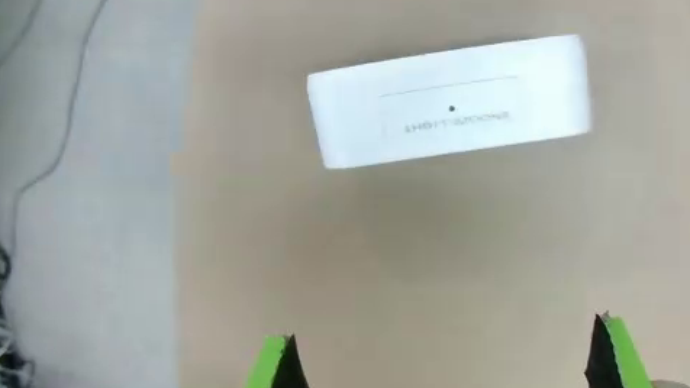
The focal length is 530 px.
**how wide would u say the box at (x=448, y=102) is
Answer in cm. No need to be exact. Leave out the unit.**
5

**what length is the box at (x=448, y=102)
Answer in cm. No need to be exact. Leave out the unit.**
13

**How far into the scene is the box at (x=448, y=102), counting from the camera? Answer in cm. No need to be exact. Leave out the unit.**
24

